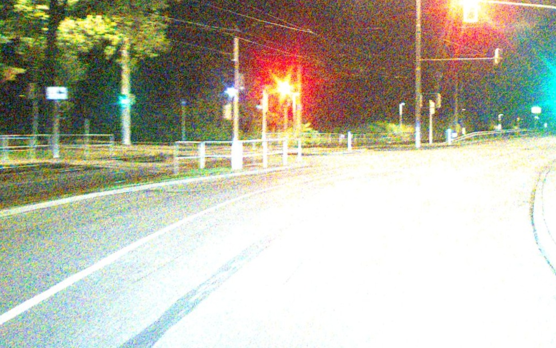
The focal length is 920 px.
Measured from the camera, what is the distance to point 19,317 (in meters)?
7.64

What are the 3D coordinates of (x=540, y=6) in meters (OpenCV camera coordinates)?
(9.74, -5.95, 33.44)

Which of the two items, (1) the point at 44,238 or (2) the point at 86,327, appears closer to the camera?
(2) the point at 86,327

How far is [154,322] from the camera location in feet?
24.0

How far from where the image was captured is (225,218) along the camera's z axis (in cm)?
1506

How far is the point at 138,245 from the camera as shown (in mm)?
11849

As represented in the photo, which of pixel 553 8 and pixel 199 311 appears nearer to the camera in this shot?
pixel 199 311

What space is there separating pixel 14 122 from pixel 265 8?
70.6 ft

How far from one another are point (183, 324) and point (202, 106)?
204 feet

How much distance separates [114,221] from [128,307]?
703 centimetres

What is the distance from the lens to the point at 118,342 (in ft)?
22.1

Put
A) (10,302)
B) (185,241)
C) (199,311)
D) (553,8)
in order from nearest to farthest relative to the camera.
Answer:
(199,311) < (10,302) < (185,241) < (553,8)

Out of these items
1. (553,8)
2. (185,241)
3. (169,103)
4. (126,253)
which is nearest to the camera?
(126,253)

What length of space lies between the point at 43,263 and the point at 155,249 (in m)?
1.50

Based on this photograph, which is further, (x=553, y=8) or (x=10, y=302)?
(x=553, y=8)

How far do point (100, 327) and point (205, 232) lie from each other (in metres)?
5.94

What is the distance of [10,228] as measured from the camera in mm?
14320

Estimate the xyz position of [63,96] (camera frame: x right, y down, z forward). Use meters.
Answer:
(-8.99, -3.13, 39.92)

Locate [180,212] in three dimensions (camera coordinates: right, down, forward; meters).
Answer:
(-1.69, 0.63, 16.51)

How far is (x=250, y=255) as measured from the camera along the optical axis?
1083 centimetres

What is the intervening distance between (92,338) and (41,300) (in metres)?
1.65

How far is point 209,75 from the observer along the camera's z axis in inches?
2780

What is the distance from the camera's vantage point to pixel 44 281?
9.37 metres
